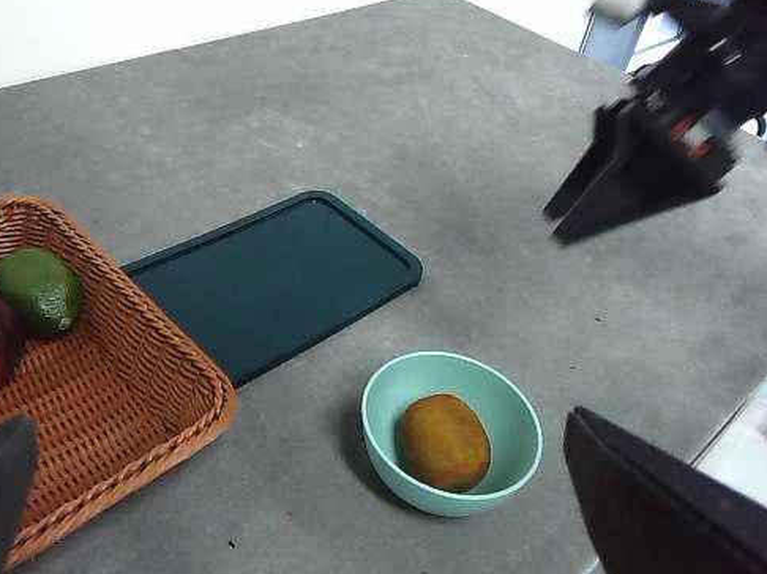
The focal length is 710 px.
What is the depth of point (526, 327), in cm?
63.7
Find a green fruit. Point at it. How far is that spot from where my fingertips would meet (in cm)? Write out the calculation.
Where the fingertips would meet: at (309, 431), depth ≈ 12.3 cm
Green fruit: at (44, 294), depth ≈ 52.2 cm
Forward = object depth - fingertip depth = 52.2 - 12.3 = 39.9 cm
Right of the fingertips ≈ -18.9 cm
Down from the fingertips ≈ -0.5 cm
Straight-line distance = √(forward² + right² + down²) = √(39.9² + (-18.9)² + (-0.5)²) = 44.2 cm
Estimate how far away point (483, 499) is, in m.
0.443
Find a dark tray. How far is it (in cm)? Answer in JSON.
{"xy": [269, 283], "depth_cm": 63.9}
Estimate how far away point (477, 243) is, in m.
0.722
